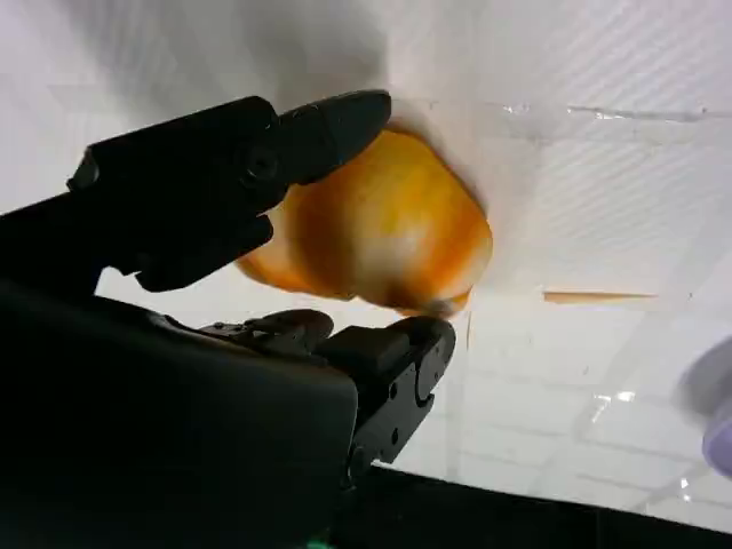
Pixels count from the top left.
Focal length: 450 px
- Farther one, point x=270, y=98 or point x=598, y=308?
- Point x=598, y=308
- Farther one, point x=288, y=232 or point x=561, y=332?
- Point x=561, y=332
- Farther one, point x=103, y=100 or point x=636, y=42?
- Point x=103, y=100
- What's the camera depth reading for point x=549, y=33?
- 0.118 metres
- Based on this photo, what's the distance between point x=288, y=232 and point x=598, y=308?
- 0.144 metres
